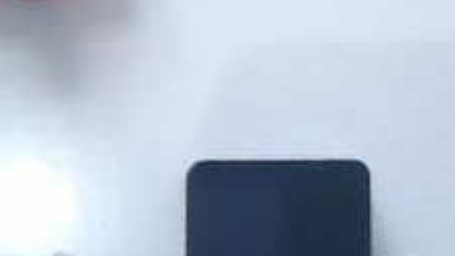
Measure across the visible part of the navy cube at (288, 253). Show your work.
Actual size ≈ 3.4 cm
Edge pixels: (187, 253), (368, 253)
Size in pixels = 368 - 187 = 181 px
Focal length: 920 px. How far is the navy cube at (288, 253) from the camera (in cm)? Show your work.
Distance from the camera = focal length · actual size / size in pixels = 920 · 3.4 / 181 = 17.3 cm
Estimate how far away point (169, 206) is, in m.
0.186
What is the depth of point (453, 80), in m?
0.185
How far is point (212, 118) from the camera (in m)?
0.186
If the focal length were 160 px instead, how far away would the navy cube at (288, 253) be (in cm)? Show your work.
Distance from the camera = focal length · actual size / size in pixels = 160 · 3.4 / 181 = 3.0 cm
